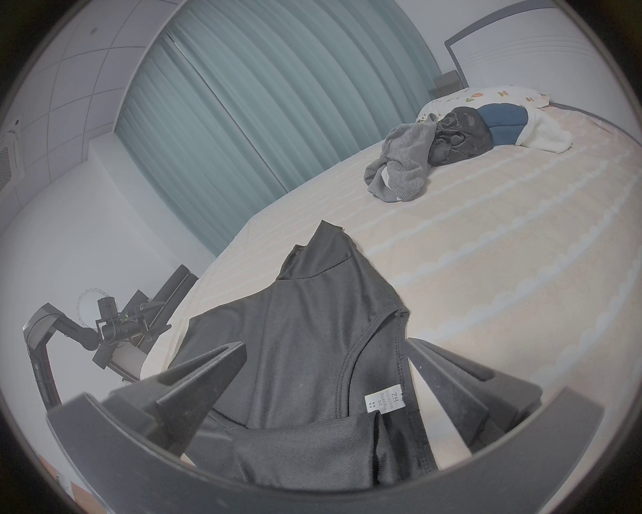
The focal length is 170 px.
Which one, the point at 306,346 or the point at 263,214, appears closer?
the point at 306,346

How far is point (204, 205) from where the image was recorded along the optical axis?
1.876 m

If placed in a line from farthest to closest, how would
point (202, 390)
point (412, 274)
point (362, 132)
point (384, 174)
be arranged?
point (362, 132), point (384, 174), point (412, 274), point (202, 390)

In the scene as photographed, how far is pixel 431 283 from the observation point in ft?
0.559

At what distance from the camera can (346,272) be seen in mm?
257

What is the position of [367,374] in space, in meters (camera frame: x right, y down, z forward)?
(0.043, 0.108, 0.139)

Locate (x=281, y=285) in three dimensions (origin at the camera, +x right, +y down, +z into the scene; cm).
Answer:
(-7.6, 5.4, 32.5)

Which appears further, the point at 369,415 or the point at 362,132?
the point at 362,132

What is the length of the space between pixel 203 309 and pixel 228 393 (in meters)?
0.424

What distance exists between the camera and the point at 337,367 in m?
0.158

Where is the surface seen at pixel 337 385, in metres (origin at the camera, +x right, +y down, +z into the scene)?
(0.016, 0.123, 0.144)

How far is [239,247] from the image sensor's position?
870mm

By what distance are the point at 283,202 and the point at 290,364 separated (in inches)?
41.64

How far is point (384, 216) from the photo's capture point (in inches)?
12.29

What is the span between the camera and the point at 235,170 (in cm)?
156.6

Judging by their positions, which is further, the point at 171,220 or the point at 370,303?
the point at 171,220

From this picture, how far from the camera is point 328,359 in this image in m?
0.170

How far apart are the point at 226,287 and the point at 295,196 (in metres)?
0.713

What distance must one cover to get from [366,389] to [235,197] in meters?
2.079

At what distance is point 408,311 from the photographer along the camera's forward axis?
161 millimetres

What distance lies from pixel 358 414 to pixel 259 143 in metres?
1.828

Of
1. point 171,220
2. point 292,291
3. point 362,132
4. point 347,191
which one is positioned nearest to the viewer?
point 292,291

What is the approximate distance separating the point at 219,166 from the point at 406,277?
2.042m
